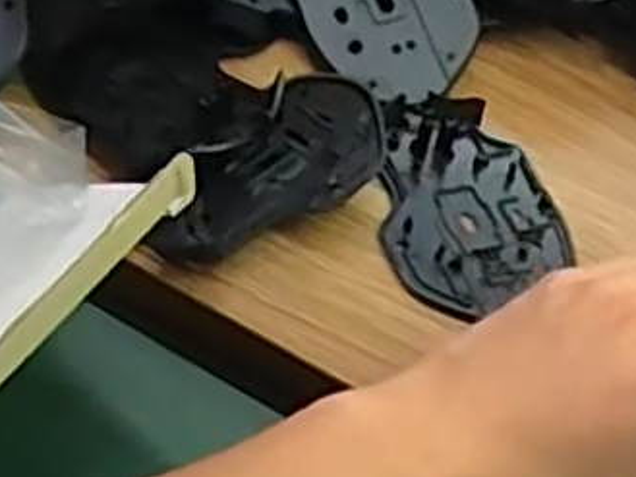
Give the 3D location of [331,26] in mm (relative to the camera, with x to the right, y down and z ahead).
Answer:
(6, -96, 523)

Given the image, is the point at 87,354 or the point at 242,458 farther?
the point at 87,354

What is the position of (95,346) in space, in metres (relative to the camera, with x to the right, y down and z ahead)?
(-0.079, 0.038, 0.410)

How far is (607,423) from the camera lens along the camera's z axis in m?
0.347

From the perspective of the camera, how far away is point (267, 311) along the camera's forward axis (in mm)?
428

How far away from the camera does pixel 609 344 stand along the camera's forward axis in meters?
0.349

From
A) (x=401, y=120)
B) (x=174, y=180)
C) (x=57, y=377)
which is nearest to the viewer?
(x=174, y=180)

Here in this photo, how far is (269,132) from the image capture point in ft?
1.537

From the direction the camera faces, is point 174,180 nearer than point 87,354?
Yes

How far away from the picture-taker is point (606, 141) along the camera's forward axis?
1.736ft

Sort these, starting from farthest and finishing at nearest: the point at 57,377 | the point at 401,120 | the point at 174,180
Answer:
the point at 401,120 → the point at 57,377 → the point at 174,180

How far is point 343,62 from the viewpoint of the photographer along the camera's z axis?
1.674 feet

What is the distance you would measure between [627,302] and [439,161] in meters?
0.149

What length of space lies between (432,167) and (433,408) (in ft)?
0.543

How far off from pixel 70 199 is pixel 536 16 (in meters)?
0.281

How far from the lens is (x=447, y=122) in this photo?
501 millimetres

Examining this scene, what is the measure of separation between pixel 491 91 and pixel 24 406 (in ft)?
0.839

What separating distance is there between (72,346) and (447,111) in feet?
0.651

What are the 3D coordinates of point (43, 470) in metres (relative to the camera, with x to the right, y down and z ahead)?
(-0.103, 0.087, 0.434)

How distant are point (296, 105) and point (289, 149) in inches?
0.97

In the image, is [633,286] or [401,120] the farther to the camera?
[401,120]

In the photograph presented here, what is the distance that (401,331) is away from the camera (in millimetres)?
431

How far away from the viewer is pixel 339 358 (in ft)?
1.376
